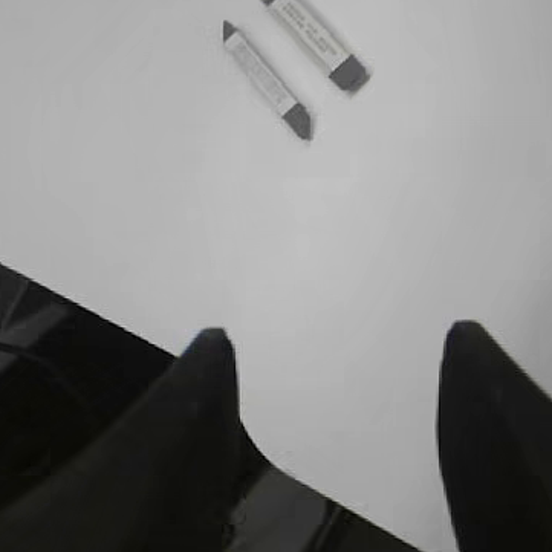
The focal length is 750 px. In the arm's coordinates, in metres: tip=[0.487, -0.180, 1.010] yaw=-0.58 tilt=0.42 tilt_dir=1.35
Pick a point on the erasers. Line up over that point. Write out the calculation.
Erasers: at (315, 34)
Going straight down, the gripper lands at: (405, 261)
Gap right in the image ≈ -0.041 m
Gap up in the image ≈ 0.105 m
Image right, in the arm's axes = (cos(yaw), sin(yaw)) = (cos(-0.58), sin(-0.58)) = (0.836, -0.548)
Image up, in the arm's axes = (-sin(yaw), cos(yaw)) = (0.548, 0.836)
Move = gap right * image right + gap up * image up = -0.041 * (0.836, -0.548) + 0.105 * (0.548, 0.836) = (0.023, 0.110) m
Goal = tip + move = (0.487, -0.180) + (0.023, 0.110) = (0.510, -0.070) m
Distance to move = sqrt(0.023^2 + 0.110^2) = 0.112 m
Lined up already (within 0.02 m)? 0.112 >= 0.02, so no
